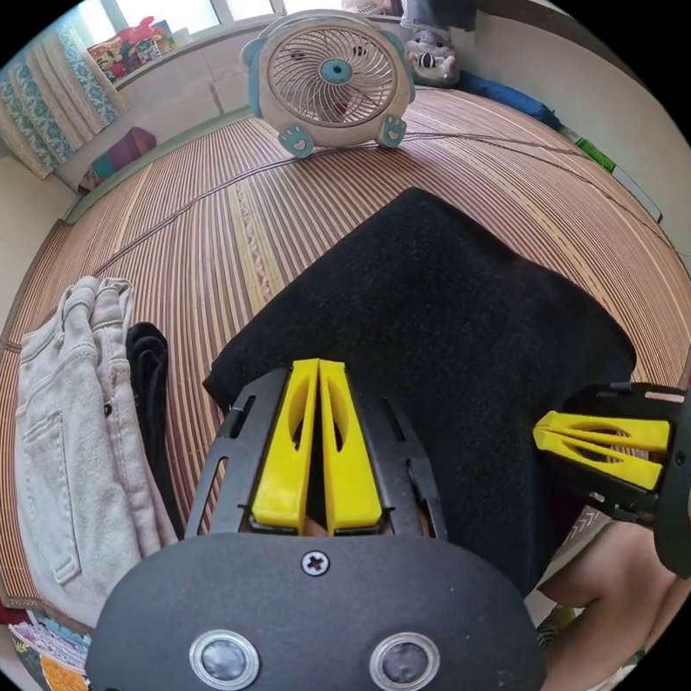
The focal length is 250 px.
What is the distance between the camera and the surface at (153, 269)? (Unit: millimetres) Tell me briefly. I'd say 344 millimetres.
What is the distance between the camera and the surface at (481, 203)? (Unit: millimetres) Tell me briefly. I'd say 350 millimetres.
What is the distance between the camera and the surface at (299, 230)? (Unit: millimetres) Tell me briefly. I'd say 328 millimetres.
